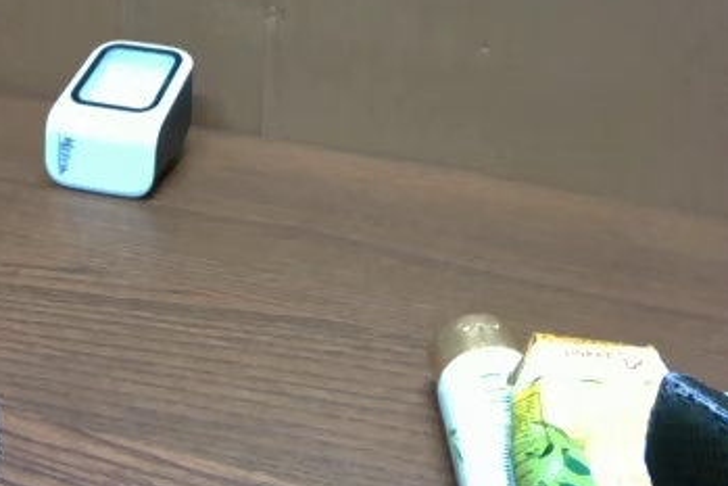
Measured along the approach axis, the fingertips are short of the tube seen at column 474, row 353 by 0.189 m.
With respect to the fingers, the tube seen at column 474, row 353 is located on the right.
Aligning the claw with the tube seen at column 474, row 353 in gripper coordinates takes 0.075 m to the right and 0.150 m down.
